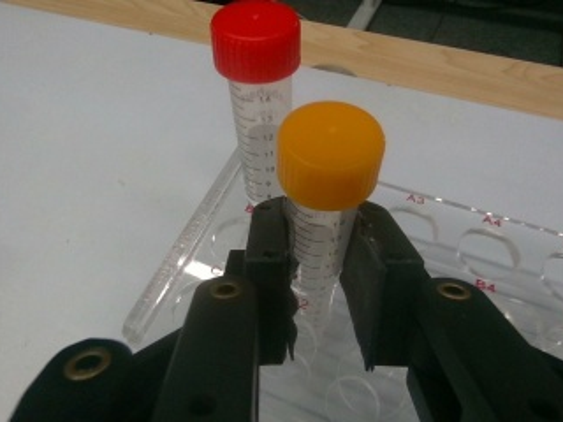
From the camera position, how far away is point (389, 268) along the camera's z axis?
73 mm

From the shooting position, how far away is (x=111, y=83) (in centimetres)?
28.0

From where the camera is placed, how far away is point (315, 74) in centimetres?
28.1

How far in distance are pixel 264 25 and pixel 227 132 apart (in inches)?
6.54

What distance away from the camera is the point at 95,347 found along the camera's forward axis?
6.1 centimetres

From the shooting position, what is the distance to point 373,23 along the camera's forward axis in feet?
4.778

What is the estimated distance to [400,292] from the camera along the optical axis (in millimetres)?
75

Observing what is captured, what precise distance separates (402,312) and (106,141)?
226mm

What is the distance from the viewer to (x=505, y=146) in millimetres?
236

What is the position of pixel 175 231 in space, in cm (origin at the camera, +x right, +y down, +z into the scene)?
(-5.7, 1.1, 20.4)

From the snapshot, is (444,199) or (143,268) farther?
(444,199)

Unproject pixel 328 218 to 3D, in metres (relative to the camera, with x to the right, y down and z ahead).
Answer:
(0.009, 0.002, 0.076)

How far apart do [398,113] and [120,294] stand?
20.1cm

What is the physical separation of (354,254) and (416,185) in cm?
14.7

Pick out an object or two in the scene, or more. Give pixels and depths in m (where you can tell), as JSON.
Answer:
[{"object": "clear rack", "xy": [514, 264]}, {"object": "orange-capped tube", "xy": [328, 206], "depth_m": 0.061}]

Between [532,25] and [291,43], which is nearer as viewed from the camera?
[291,43]

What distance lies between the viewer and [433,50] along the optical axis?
1.087 feet

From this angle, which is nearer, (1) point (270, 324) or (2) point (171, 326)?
(1) point (270, 324)
